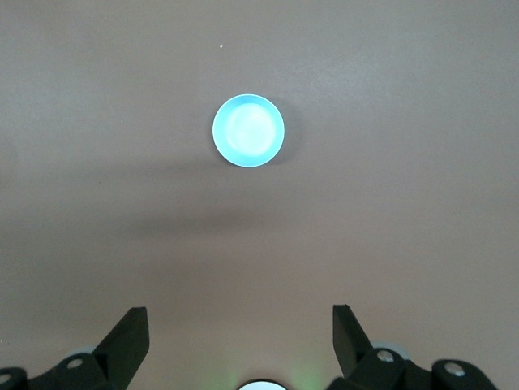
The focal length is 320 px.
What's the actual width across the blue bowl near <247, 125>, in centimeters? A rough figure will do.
Around 12 cm
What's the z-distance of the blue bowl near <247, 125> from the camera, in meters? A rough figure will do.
Around 0.56 m
